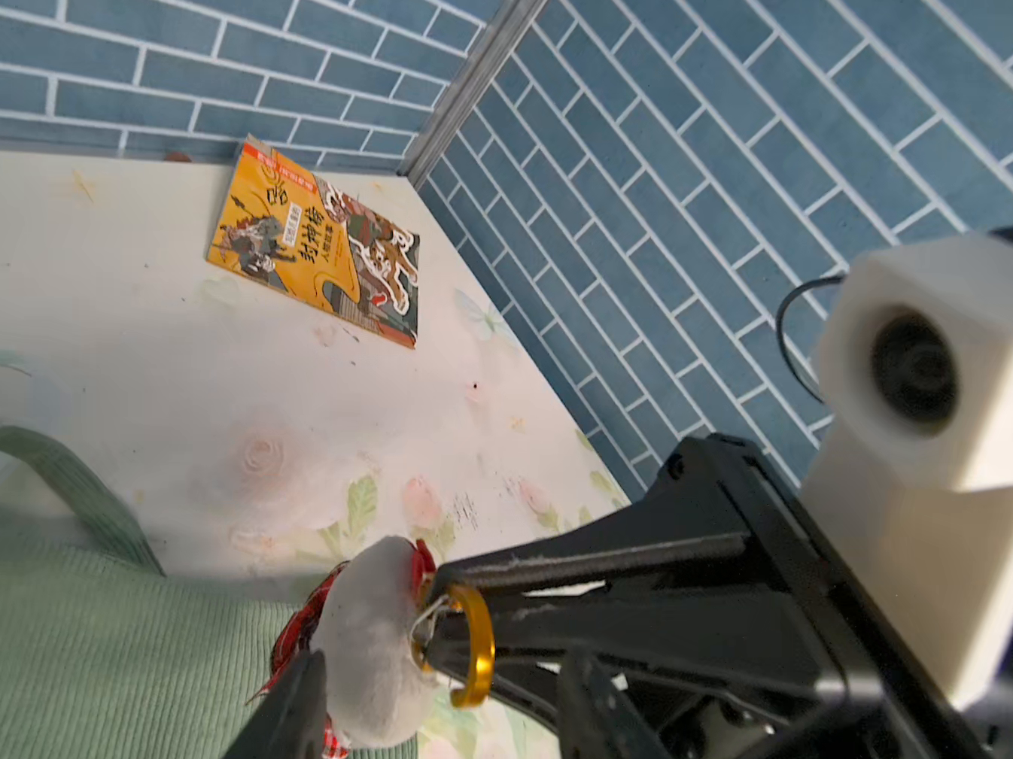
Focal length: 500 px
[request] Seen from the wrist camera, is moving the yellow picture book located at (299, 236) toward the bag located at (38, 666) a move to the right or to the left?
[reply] left
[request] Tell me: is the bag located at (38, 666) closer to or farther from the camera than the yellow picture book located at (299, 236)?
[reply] closer
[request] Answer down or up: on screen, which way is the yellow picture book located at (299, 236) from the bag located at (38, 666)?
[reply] up
